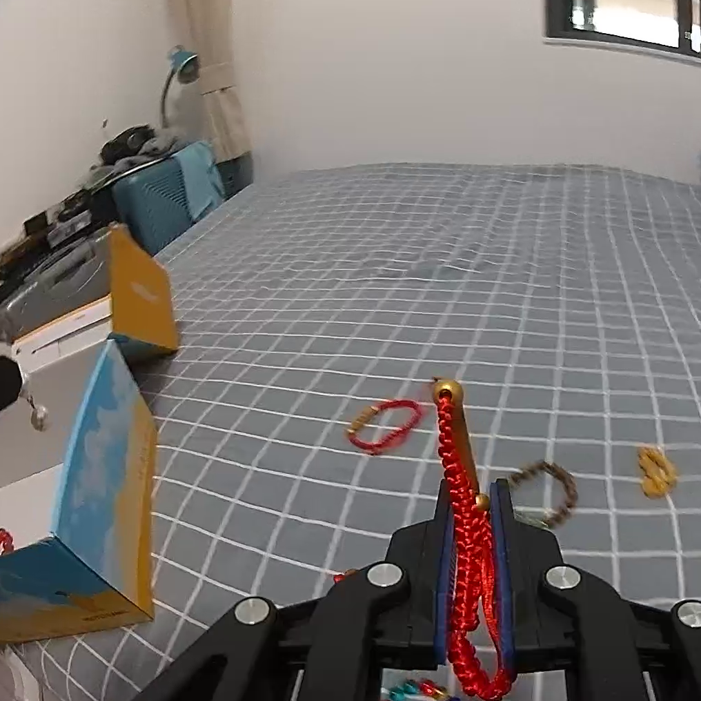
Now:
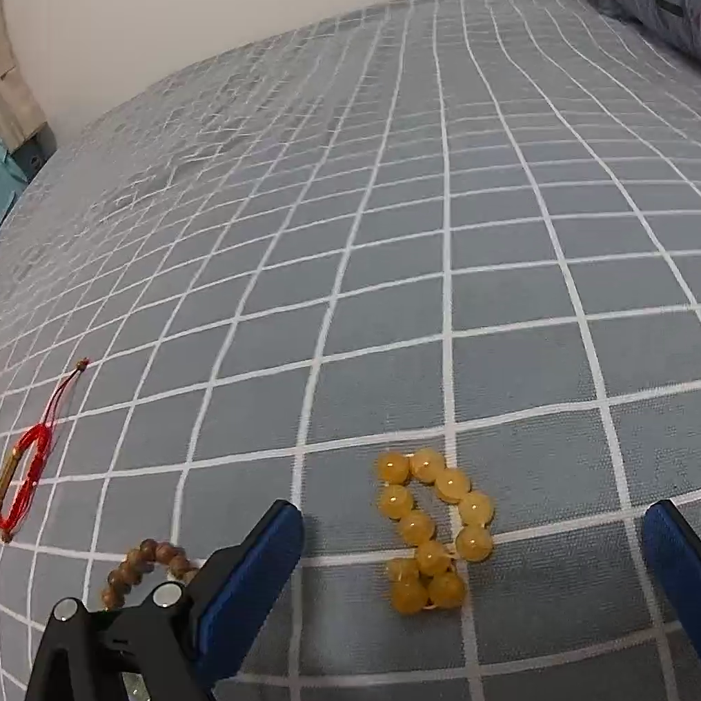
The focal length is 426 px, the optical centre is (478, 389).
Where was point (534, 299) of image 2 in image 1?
[684, 411]
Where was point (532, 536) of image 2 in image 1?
[685, 479]
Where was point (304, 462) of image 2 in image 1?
[606, 447]
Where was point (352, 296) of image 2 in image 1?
[612, 393]
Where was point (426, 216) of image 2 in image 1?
[636, 365]
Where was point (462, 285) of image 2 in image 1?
[657, 400]
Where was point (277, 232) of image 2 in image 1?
[557, 350]
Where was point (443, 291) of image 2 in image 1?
[650, 400]
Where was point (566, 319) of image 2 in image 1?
[696, 419]
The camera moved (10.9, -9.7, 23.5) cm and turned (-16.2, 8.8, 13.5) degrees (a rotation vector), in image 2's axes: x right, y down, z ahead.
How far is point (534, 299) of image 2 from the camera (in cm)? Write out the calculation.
Match in image 1: (684, 411)
Lens distortion: too large to triangulate
Estimated depth ~ 16.4 cm
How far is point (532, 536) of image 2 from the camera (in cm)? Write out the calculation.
Match in image 1: (685, 479)
Lens distortion: too large to triangulate
Estimated depth ~ 11.2 cm
